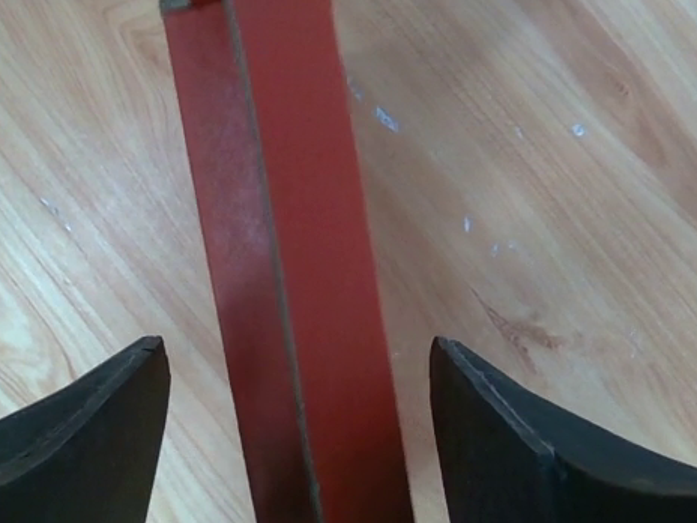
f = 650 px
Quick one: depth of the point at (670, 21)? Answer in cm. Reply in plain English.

The point at (670, 21) appears at a camera distance of 18.4 cm.

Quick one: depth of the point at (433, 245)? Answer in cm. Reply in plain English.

The point at (433, 245) appears at a camera distance of 19.0 cm.

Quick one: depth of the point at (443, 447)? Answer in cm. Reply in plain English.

The point at (443, 447) appears at a camera distance of 13.3 cm.

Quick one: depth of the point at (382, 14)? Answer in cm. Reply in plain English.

The point at (382, 14) appears at a camera distance of 18.4 cm.

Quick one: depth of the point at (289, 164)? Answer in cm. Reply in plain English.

The point at (289, 164) appears at a camera distance of 9.7 cm.

